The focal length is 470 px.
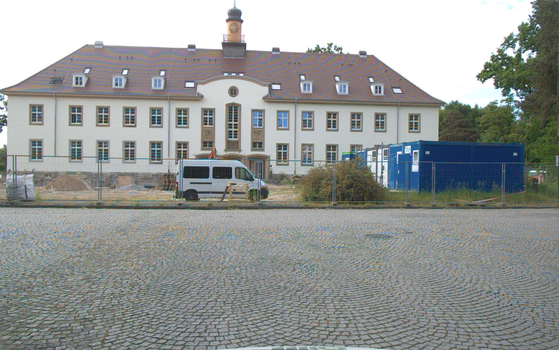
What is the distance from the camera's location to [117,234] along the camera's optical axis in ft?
37.2

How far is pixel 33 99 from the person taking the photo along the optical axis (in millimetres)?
52821

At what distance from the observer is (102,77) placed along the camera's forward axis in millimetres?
55879

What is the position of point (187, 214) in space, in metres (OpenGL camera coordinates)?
(-3.31, -1.38, -16.02)

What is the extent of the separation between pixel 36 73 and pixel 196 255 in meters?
55.6

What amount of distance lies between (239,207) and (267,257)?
1271cm

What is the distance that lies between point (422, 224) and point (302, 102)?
4305cm

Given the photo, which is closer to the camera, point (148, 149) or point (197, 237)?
point (197, 237)

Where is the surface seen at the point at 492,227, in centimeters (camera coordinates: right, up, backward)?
(587, -149, -1322)

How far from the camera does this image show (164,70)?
5819 centimetres

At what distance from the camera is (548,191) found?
26.9 meters

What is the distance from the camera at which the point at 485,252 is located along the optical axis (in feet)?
31.1

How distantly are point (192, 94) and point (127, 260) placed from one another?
156 ft

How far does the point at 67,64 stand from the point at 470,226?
184 feet

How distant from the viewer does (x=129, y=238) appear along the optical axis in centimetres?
1066

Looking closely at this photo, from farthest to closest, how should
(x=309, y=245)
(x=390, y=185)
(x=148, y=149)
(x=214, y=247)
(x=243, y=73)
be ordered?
(x=243, y=73)
(x=148, y=149)
(x=390, y=185)
(x=309, y=245)
(x=214, y=247)

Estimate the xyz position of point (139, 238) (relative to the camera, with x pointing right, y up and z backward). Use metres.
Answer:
(-3.29, -1.43, -10.69)

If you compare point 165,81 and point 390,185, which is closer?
point 390,185

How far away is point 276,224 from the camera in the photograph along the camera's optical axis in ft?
44.1

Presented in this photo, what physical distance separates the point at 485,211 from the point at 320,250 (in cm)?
1147

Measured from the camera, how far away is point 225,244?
9.92m

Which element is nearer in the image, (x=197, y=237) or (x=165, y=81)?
(x=197, y=237)

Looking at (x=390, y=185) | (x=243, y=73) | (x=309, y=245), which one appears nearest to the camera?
(x=309, y=245)
